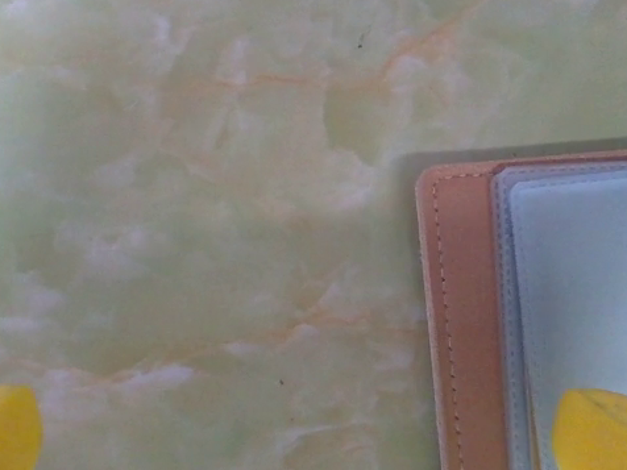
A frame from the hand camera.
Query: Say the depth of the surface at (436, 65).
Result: 12.2 centimeters
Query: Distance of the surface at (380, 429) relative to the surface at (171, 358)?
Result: 5.0 centimeters
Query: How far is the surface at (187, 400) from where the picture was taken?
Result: 11.7 centimeters
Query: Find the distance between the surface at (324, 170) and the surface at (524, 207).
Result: 4.5 centimeters
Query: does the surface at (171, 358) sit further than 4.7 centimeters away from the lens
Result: yes
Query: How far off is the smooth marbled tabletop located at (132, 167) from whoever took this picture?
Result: 12.0 centimeters
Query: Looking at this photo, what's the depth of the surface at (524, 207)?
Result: 11.4 centimeters
